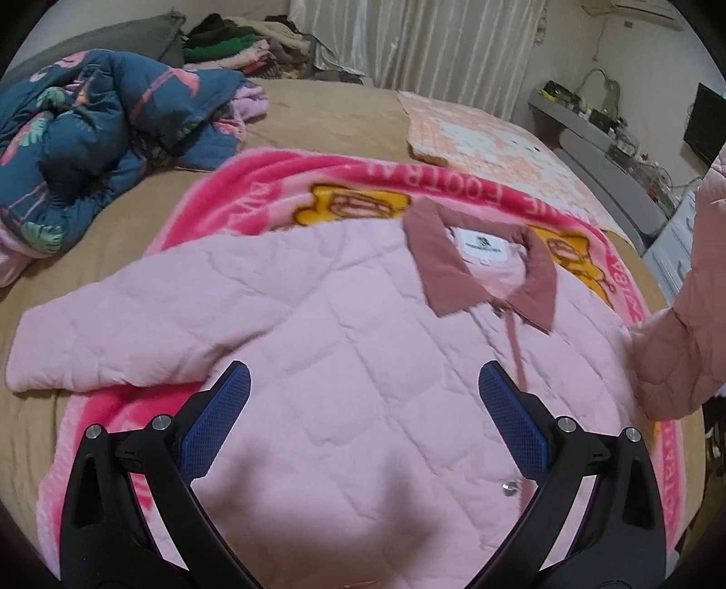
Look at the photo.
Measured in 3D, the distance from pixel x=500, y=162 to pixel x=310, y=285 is 70 cm.
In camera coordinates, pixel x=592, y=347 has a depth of 27 cm.
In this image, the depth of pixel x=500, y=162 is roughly 68 cm.
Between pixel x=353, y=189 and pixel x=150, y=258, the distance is 33 cm.
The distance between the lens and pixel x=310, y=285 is 28 cm.
